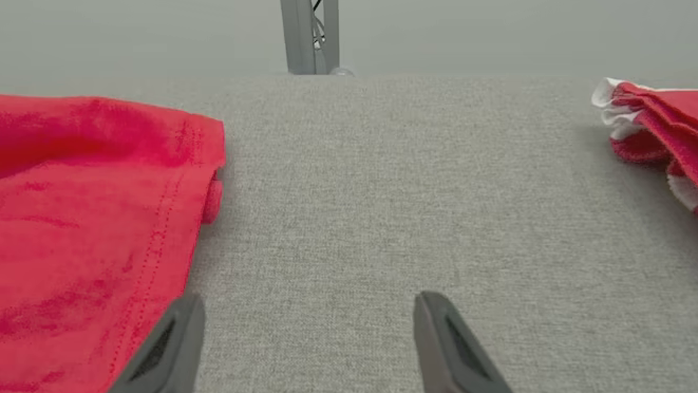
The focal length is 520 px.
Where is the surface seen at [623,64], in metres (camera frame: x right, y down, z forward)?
(0.318, -0.151, 0.654)

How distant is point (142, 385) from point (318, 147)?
0.22m

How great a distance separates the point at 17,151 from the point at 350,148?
0.16 metres

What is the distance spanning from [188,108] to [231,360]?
0.683ft

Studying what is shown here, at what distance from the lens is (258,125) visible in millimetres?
313

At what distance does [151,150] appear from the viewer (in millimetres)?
234

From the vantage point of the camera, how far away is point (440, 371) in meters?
0.09

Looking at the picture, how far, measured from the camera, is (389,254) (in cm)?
21.6

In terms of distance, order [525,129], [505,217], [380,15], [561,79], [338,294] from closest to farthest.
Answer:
[338,294], [505,217], [525,129], [561,79], [380,15]

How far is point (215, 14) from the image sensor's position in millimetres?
632

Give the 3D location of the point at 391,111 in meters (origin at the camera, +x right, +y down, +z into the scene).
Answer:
(0.025, -0.051, 0.327)

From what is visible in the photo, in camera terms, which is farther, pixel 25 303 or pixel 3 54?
pixel 3 54

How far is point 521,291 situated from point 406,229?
0.05 metres

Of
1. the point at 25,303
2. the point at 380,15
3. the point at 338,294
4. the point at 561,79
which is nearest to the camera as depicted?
the point at 25,303

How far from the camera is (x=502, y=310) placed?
0.19m

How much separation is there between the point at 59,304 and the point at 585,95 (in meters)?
0.32

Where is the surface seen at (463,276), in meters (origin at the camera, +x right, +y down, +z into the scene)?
(0.044, 0.031, 0.206)

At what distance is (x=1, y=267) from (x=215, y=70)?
1.737 feet

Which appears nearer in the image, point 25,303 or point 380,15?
point 25,303

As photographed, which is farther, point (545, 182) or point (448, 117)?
point (448, 117)

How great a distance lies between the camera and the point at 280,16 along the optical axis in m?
0.63

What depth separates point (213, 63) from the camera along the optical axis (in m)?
0.66

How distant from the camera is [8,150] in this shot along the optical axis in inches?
8.43
